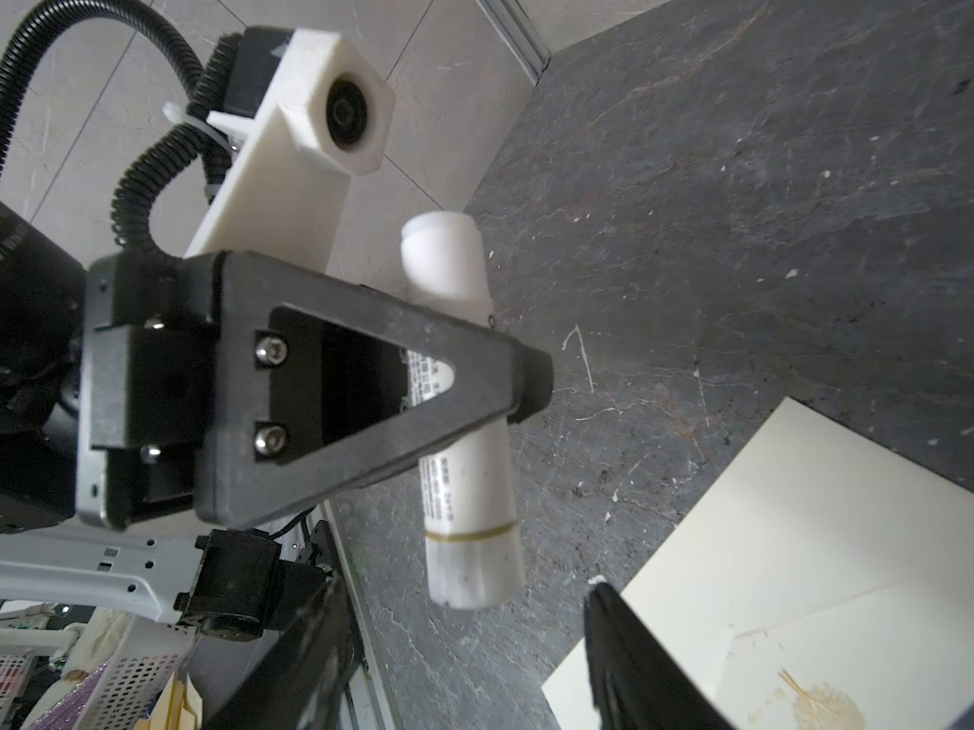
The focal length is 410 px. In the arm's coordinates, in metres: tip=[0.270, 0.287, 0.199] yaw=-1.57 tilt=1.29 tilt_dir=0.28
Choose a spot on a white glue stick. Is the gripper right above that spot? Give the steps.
White glue stick: pixel (466, 475)
Where the gripper would land: (468, 600)
Gap right in the picture ~ 0.009 m
Gap up in the picture ~ 0.023 m
Picture right, in the arm's axes = (cos(yaw), sin(yaw)) = (cos(-1.57), sin(-1.57)) = (0.001, -1.000)
Picture up, in the arm's axes = (-sin(yaw), cos(yaw)) = (1.000, 0.001)
Move = gap right * picture right + gap up * picture up = 0.009 * (0.001, -1.000) + 0.023 * (1.000, 0.001) = (0.023, -0.009) m
Goal = tip + move = (0.270, 0.287) + (0.023, -0.009) = (0.293, 0.278) m
Distance to move = sqrt(0.023**2 + (-0.009)**2) = 0.025 m
Lined up (within 0.02 m)? 0.025 >= 0.02, so no
